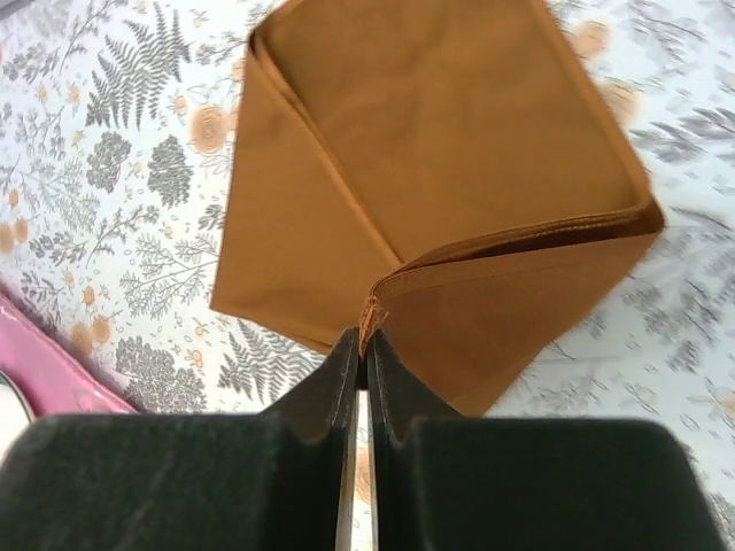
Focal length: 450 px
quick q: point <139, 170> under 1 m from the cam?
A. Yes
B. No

A

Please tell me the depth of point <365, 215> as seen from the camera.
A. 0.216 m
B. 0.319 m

B

